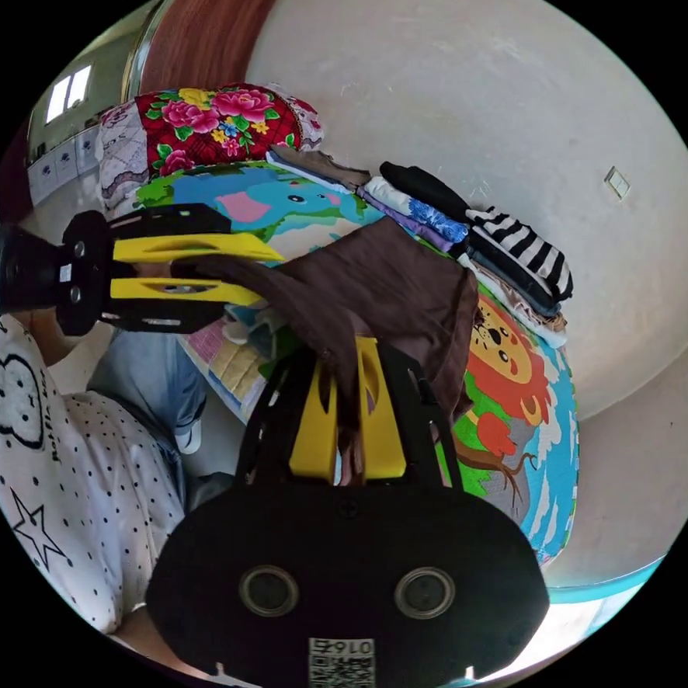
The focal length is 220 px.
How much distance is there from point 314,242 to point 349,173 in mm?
670

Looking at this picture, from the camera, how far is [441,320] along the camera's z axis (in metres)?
0.50

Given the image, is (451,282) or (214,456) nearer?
(451,282)

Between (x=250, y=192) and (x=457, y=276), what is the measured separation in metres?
0.81

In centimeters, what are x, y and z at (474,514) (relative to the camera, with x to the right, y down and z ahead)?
(3.4, 4.5, 4.1)

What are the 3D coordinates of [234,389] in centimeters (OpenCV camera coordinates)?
(-20.2, 8.3, 37.0)

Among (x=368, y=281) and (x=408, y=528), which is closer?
(x=408, y=528)

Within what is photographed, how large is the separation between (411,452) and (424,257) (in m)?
0.74

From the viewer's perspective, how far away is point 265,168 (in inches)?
32.81

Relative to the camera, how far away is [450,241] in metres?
0.78

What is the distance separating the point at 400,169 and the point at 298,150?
0.71 metres

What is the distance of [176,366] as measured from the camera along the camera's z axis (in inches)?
22.02

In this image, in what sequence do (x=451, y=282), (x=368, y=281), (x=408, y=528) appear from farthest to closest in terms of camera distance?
(x=451, y=282) > (x=368, y=281) > (x=408, y=528)

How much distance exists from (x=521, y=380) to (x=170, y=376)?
1.03m

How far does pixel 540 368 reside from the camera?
57.3cm

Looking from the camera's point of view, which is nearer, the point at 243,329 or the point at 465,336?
the point at 243,329

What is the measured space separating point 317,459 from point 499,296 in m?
0.99

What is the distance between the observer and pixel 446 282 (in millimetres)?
630

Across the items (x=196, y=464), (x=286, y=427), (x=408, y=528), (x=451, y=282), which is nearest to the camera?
(x=408, y=528)

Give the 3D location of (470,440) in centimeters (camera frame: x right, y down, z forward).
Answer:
(24.1, 18.4, 34.8)

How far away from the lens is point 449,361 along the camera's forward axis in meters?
0.43

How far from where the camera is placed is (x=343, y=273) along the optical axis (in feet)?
1.57

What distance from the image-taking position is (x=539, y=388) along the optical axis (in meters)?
0.51
